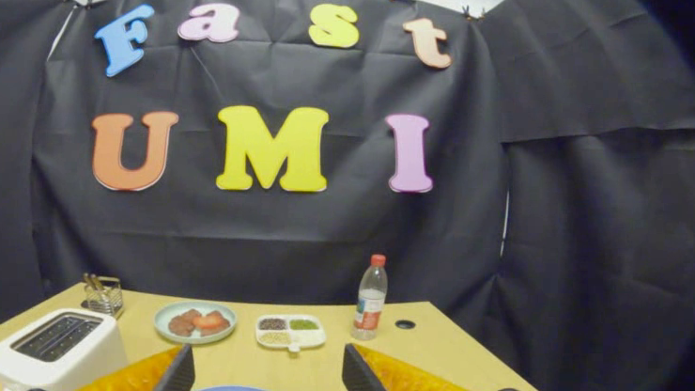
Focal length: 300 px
[request] How far into the scene is the surface at (x=275, y=321), counting from the camera in inches?
[reply] Roughly 26.1 inches
[request] Which would the camera see as farther away: the surface at (x=486, y=144) or the surface at (x=247, y=287)?
[reply] The surface at (x=486, y=144)
[request] From where the camera is, is the surface at (x=402, y=332) the more distant one compared to the surface at (x=501, y=299)?
[reply] Nope
[request] What depth would a depth sensor at the camera report for the surface at (x=90, y=45) in inches?
[reply] Roughly 27.6 inches
[request] The surface at (x=501, y=233) is how far from the camera in inches?
[reply] Roughly 41.8 inches
[request] How far is the surface at (x=402, y=332) located from the surface at (x=247, y=287) in inches?
[reply] Roughly 20.7 inches
